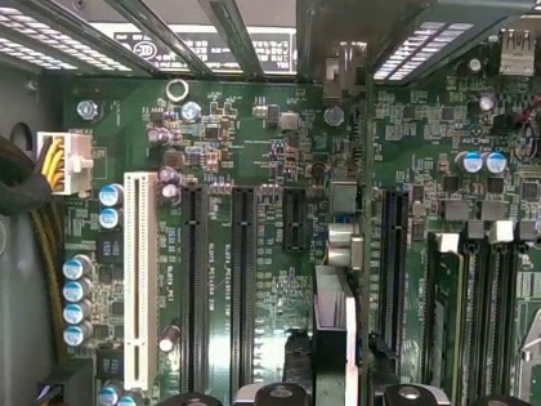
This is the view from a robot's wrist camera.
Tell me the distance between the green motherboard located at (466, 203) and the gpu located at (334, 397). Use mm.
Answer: 107mm
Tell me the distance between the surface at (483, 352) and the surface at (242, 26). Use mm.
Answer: 165mm
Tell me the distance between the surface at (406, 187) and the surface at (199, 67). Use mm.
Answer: 95mm
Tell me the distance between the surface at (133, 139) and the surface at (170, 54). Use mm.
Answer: 52mm
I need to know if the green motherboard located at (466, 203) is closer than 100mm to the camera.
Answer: No
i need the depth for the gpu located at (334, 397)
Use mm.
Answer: 134mm
